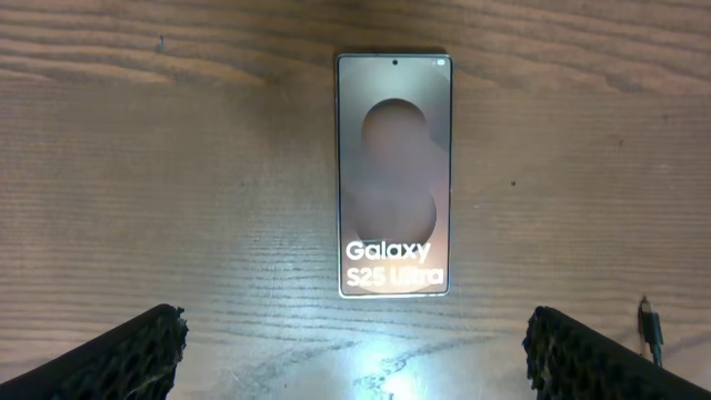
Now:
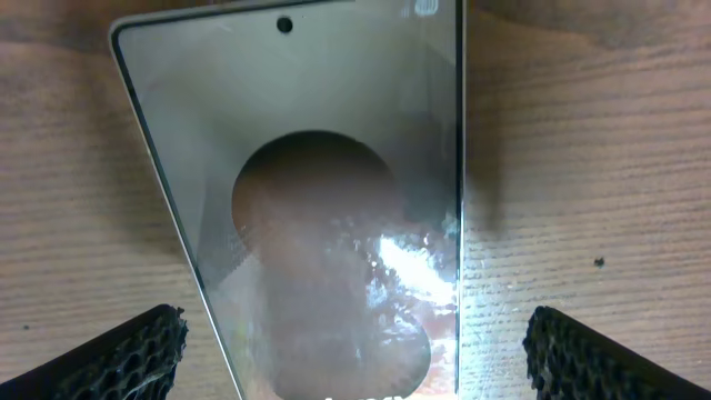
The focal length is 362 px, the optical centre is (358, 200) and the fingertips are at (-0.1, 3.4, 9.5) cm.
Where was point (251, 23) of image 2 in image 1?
[384, 60]
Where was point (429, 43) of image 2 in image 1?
[442, 74]
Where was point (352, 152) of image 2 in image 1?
[411, 109]
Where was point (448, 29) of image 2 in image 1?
[448, 70]
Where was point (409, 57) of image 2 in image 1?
[435, 77]
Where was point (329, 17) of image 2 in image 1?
[410, 61]
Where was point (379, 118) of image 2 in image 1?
[422, 97]
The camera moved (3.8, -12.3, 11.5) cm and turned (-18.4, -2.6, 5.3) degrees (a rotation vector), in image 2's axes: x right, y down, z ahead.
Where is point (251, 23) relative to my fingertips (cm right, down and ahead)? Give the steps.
Same point in image 1: (384, 60)
Lens distortion: small
Without the rotation = (384, 60) rotated by (18.4, 2.6, -5.3) degrees = (386, -103)
Disparity in x = 386 - 251 = 135 px
Pixels from centre = 386 - 358 = 28 px
Depth = (focal length · move right - pixels from centre · move ahead) / disparity = (362 · 3.8 - 28 · 11.5) / 135 = (1375.6 - 322) / 135 = 1053.6 / 135 = 7.8 cm
Right of the camera = (x - centre x) · depth / focal length = (251 - 358) · 7.8 / 362 = -2.3 cm
Down from the camera = (y - centre y) · depth / focal length = (23 - 200) · 7.8 / 362 = -3.8 cm
From the fingertips = (right, down, depth) - fingertips = (-2.3, -3.8, 7.8) - (-0.1, 3.4, 9.5) = (-2.2, -7.2, -1.7) cm
Between the fingers? no
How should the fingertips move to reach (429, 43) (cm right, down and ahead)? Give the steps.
Same point in image 1: (442, 74)
Lens distortion: small
Without the rotation = (442, 74) rotated by (18.4, 2.6, -5.3) degrees = (457, -92)
Disparity in y = -92 - 43 = -135 px
Pixels from centre = -92 - 200 = -292 px
Depth = (focal length · move down - pixels from centre · move ahead) / disparity = (362 · (-12.3) - (-292) · 11.5) / (-135) = (-4452.6 - (-3358)) / (-135) = -1094.6 / (-135) = 8.1 cm
Right of the camera = (x - centre x) · depth / focal length = (429 - 358) · 8.1 / 362 = 1.6 cm
Down from the camera = (y - centre y) · depth / focal length = (43 - 200) · 8.1 / 362 = -3.5 cm
From the fingertips = (right, down, depth) - fingertips = (1.6, -3.5, 8.1) - (-0.1, 3.4, 9.5) = (1.7, -6.9, -1.4) cm
Between the fingers? no
